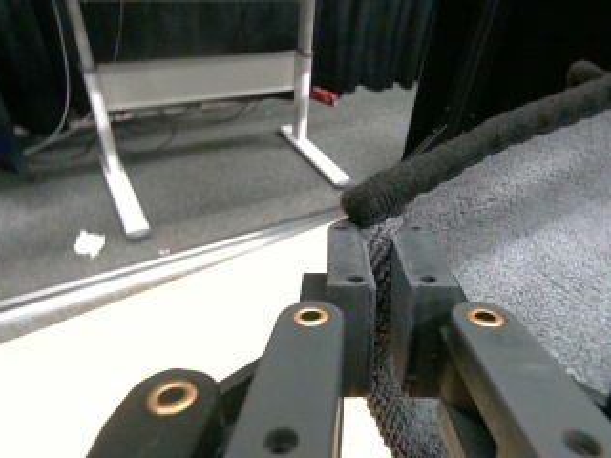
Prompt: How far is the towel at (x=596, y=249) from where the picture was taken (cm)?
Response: That's 12.8 centimeters.

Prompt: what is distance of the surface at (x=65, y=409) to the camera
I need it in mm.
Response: Maybe 272 millimeters.

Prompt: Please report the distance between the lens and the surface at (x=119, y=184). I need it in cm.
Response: About 141.3 centimeters from the camera.

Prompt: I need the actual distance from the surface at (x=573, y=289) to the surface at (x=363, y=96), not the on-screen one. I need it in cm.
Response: About 229.6 centimeters.

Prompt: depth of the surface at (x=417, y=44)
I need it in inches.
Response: 88.2 inches or so.

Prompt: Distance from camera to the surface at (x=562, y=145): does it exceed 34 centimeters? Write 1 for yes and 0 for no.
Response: 0

